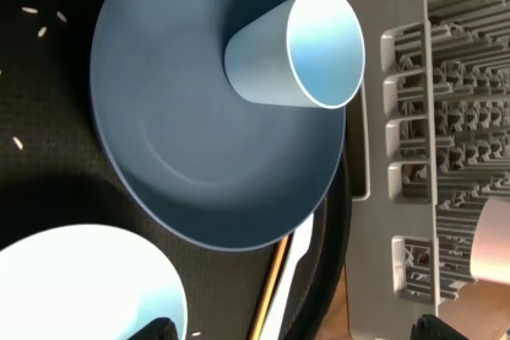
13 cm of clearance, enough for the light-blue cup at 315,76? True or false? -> True.
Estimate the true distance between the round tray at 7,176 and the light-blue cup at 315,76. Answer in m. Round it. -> 0.21 m.
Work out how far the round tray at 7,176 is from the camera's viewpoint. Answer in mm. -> 211 mm.
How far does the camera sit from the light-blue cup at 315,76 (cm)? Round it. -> 30 cm.
